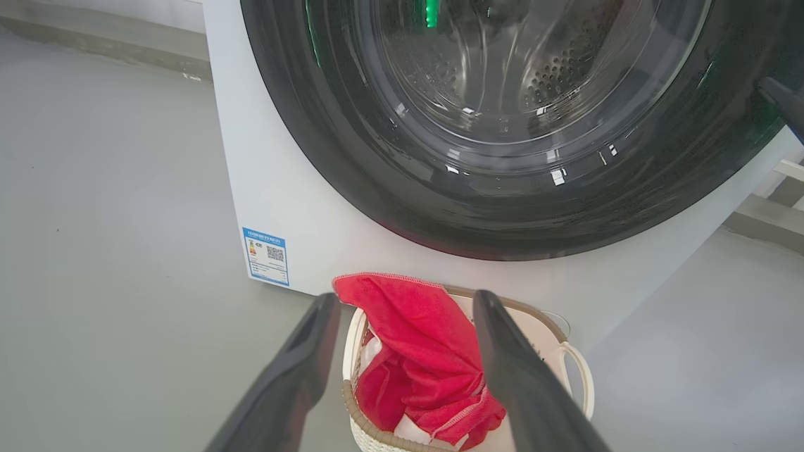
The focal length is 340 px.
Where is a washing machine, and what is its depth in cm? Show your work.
Position in the image: (510, 146)
Endpoints: (229, 174), (766, 174)
Apparent size = 766 - 229 = 537 px
Actual size ≈ 61.8 cm
Distance from the camera = focal length · actual size / apparent size = 340 · 61.8 / 537 = 39.1 cm
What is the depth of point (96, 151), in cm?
80.0
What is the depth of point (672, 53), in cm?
28.6
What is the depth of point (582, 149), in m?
0.37
